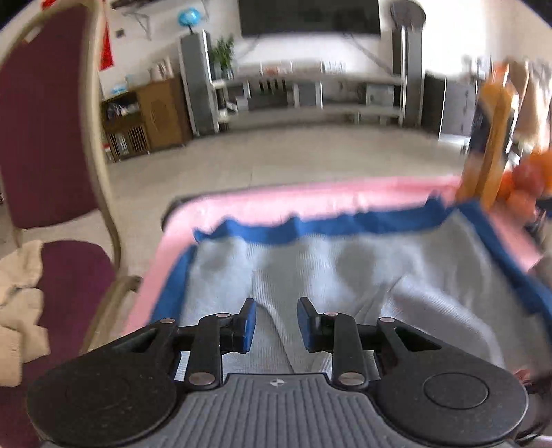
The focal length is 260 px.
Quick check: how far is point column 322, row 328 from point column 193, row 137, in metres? Approximately 2.29 m
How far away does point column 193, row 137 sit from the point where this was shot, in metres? Approximately 2.03 m
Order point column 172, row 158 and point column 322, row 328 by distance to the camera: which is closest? Point column 322, row 328
